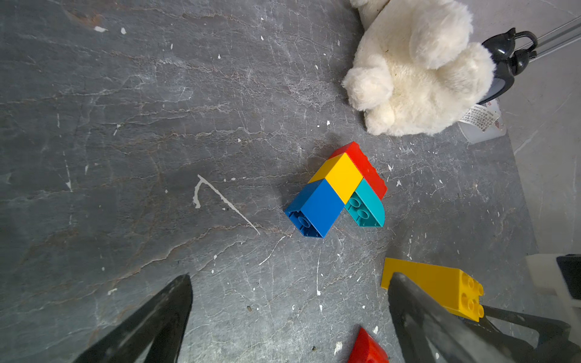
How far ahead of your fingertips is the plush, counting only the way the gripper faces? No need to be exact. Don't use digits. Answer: Nineteen centimetres.
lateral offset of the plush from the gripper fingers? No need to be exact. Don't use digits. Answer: Right fifteen centimetres.
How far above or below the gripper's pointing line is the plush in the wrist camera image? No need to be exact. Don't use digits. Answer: Up eight centimetres.
